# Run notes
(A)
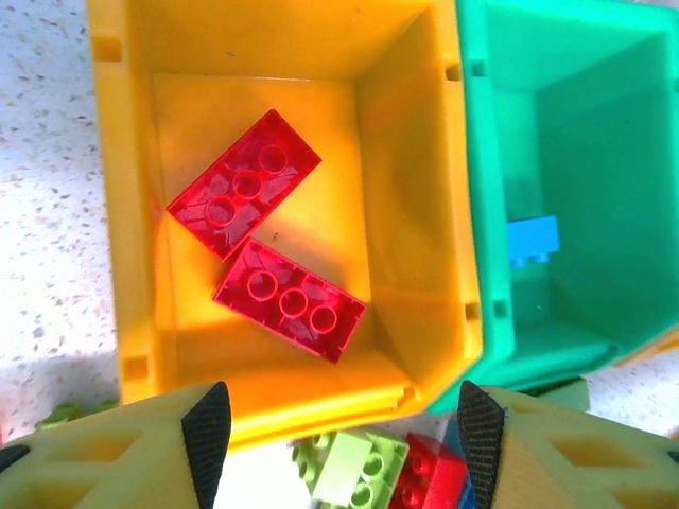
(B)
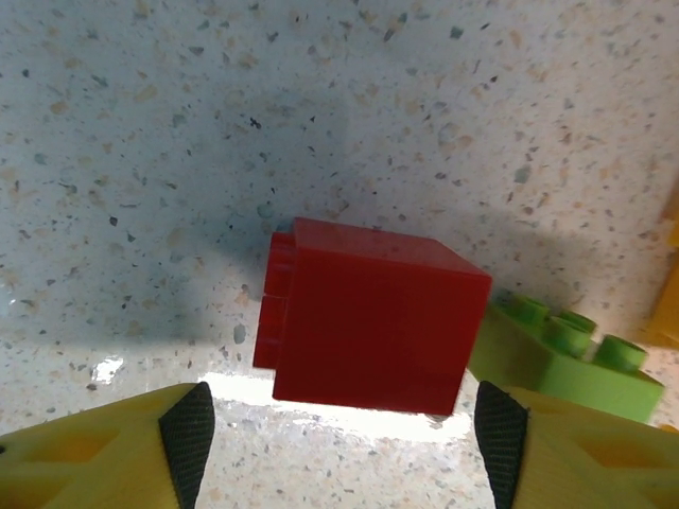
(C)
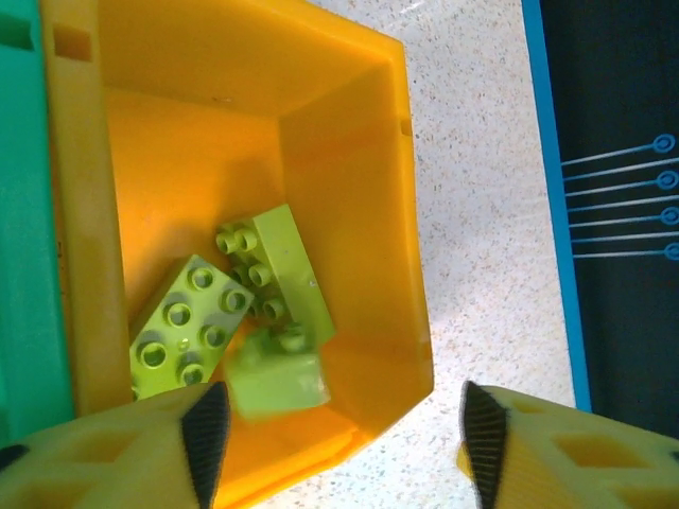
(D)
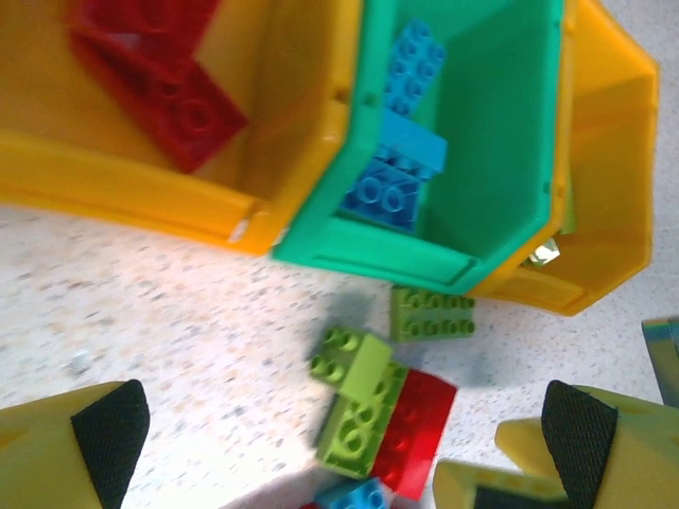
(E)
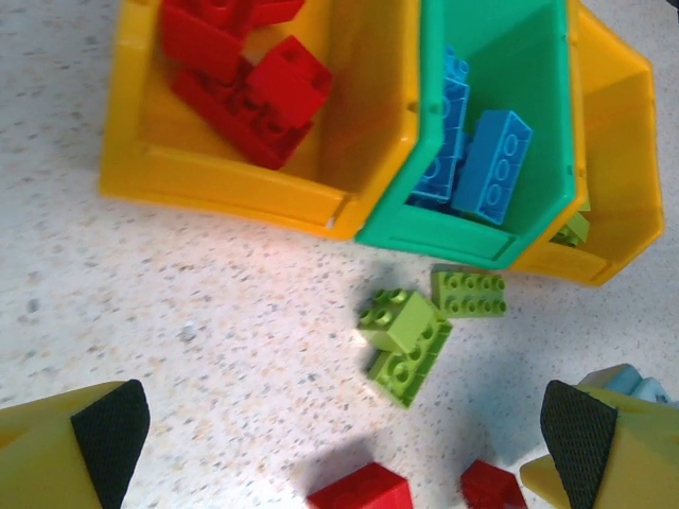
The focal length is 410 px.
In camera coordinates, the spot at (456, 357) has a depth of 289mm.
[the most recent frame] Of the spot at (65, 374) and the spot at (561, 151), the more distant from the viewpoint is the spot at (561, 151).
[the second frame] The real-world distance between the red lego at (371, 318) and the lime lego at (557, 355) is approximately 42mm.
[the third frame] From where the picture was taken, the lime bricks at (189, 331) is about 153mm away.
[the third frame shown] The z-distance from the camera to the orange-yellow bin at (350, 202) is 185mm.
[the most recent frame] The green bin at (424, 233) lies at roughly 231mm from the camera.
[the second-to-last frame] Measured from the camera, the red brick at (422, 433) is 219mm away.
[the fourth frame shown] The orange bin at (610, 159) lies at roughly 296mm from the camera.
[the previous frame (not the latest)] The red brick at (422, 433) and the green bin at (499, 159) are 155mm apart.
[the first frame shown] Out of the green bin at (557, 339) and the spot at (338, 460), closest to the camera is the spot at (338, 460).
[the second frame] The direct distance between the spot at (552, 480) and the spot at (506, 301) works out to 61mm.
